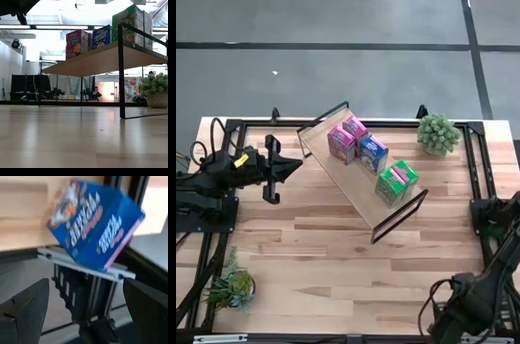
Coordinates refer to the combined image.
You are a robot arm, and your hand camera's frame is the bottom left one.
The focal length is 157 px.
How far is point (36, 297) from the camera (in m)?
0.078
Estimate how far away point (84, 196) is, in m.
0.164
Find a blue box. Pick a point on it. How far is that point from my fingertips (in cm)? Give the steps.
Where the fingertips would meet: at (88, 283), depth ≈ 10.9 cm
Blue box: at (94, 223), depth ≈ 14.2 cm
Forward = object depth - fingertip depth = 14.2 - 10.9 = 3.3 cm
Right of the fingertips ≈ 0.9 cm
Down from the fingertips ≈ -4.9 cm
Distance = sqrt(forward^2 + right^2 + down^2) = sqrt(3.3^2 + 0.9^2 + (-4.9)^2) = 6.0 cm
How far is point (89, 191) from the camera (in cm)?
15.8
